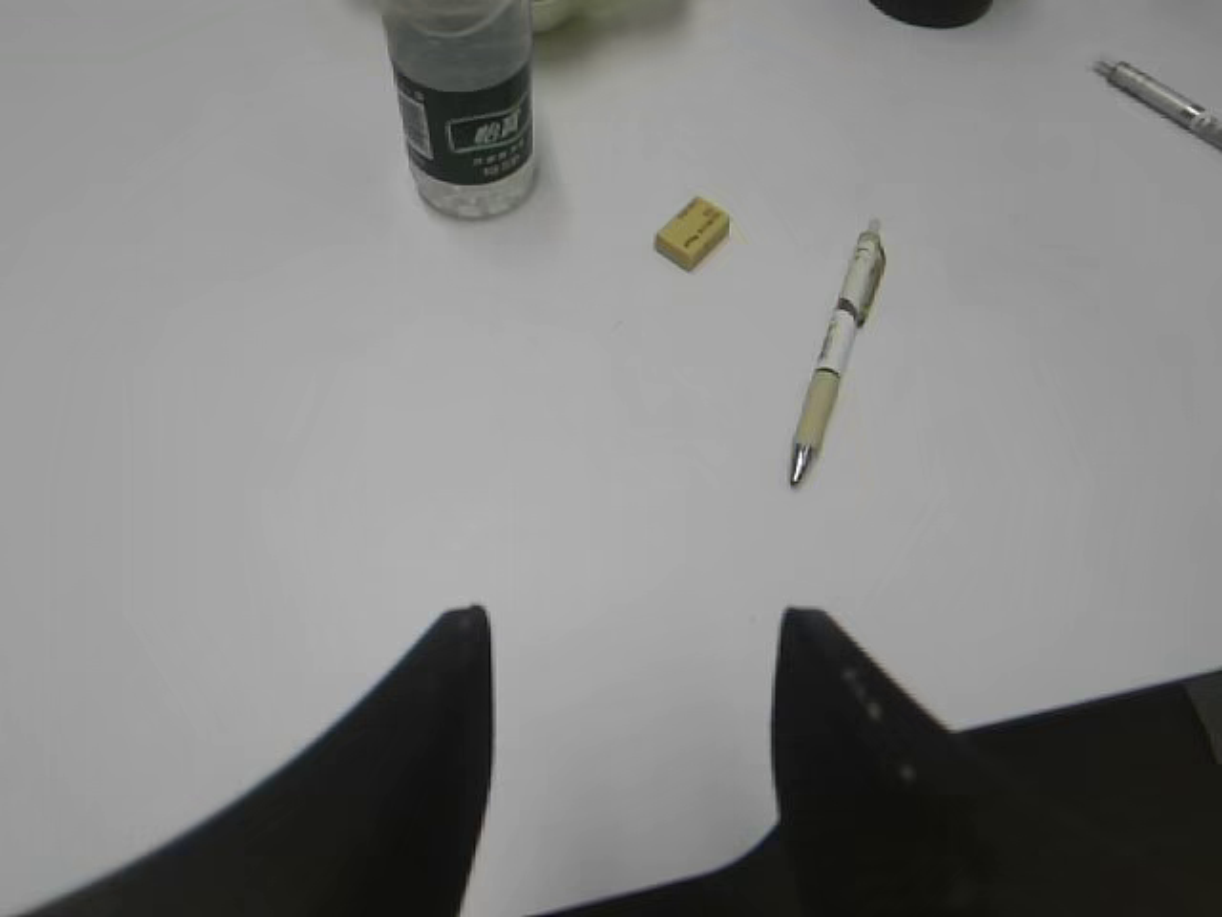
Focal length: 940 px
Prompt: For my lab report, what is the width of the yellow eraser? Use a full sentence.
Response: The true width of the yellow eraser is 2 cm.

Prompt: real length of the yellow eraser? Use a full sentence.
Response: End to end, the yellow eraser spans about 4 cm.

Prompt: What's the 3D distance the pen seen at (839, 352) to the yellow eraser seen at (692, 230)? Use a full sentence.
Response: Between the pen and the yellow eraser, the distance is 9 cm.

